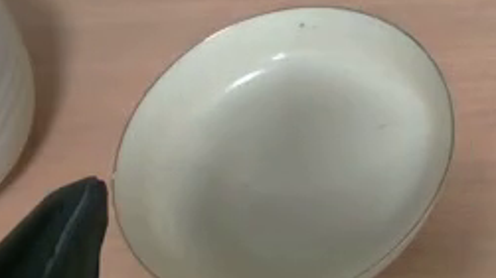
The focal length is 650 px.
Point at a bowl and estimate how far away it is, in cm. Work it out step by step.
Pixel: (283, 158)
Opposite edges: (117, 158), (449, 158)
Apparent size = 449 - 117 = 332 px
Actual size ≈ 15.5 cm
Distance = focal length * actual size / apparent size = 650 * 15.5 / 332 = 30.3 cm
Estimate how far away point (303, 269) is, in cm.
27.8
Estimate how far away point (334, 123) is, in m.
0.319
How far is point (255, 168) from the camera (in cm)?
31.7
